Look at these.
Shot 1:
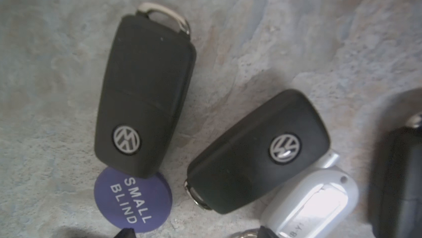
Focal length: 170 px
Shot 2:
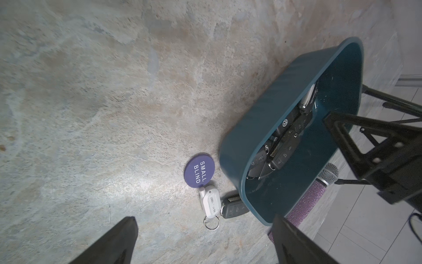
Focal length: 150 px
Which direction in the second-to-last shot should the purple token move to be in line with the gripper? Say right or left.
right
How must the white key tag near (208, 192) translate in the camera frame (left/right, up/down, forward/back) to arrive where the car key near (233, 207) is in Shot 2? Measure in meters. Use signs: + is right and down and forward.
(+0.042, +0.034, +0.032)
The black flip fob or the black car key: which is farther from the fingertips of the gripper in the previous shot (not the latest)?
black car key
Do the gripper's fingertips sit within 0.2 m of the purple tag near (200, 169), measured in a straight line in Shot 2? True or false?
true
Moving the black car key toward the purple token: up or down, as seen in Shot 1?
down
